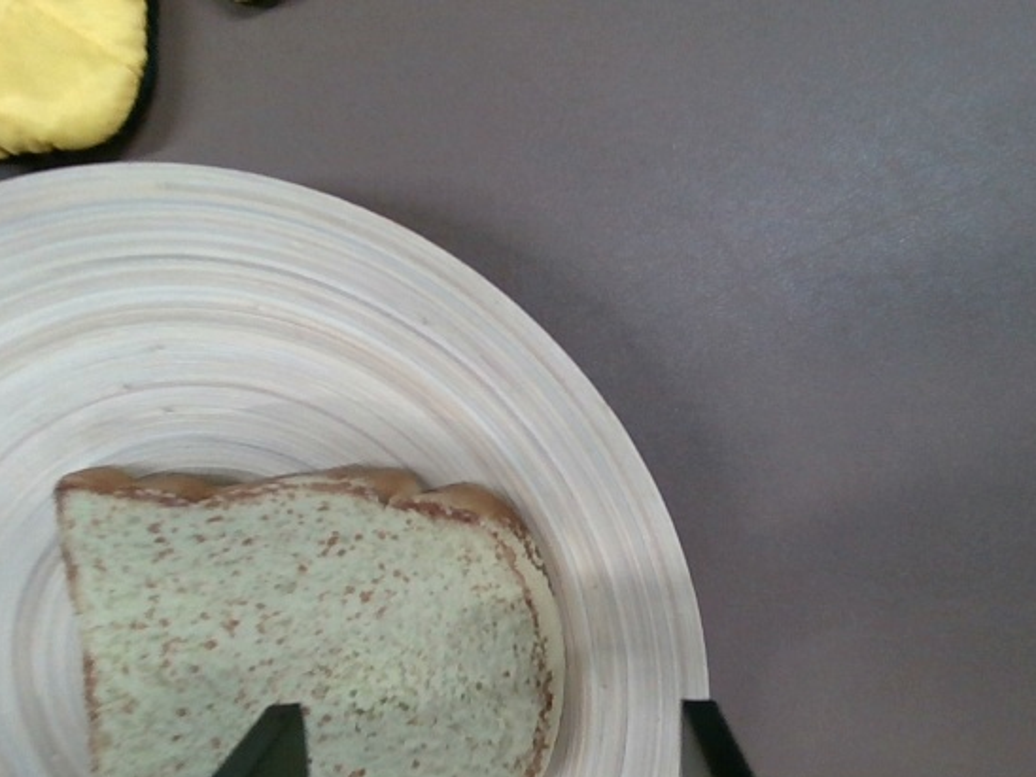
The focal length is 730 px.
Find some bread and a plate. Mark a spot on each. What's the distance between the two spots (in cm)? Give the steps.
Bread: at (379, 604), depth ≈ 20.3 cm
Plate: at (144, 316), depth ≈ 20.3 cm
Gap in the image plane ≈ 10.4 cm
Depth gap = 20.3 - 20.3 = 0.0 cm
Total distance = √(gap in the image plane² + depth gap²) = √(10.4² + 0.0²) = 10.4 cm
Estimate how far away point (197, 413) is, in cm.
21.4
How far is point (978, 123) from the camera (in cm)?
21.8
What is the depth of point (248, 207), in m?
0.187
